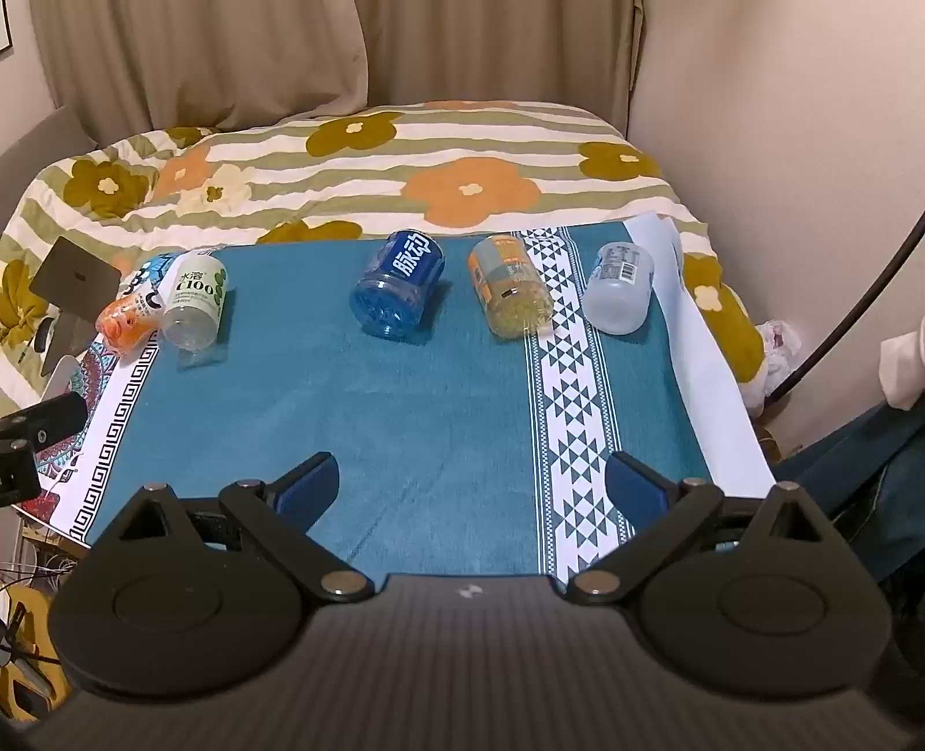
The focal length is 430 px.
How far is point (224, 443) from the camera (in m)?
0.322
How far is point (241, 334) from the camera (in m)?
0.398
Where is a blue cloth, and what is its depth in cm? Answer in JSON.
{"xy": [405, 405], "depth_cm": 34.7}
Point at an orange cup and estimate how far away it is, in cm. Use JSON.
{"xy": [125, 321], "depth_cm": 35.2}
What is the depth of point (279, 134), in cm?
108.9
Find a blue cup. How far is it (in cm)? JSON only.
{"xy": [399, 283], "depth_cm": 35.3}
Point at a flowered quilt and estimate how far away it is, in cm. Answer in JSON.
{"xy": [405, 168], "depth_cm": 93.8}
